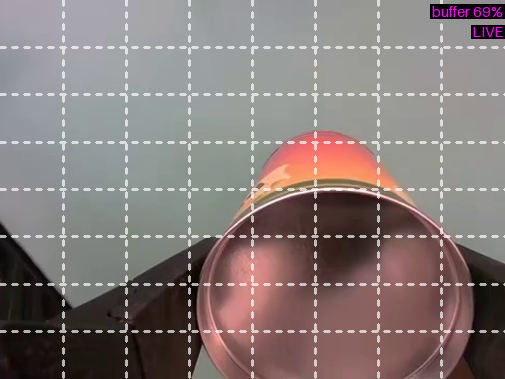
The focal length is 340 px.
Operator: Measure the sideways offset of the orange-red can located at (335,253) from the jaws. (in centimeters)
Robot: Right 0.1 centimetres
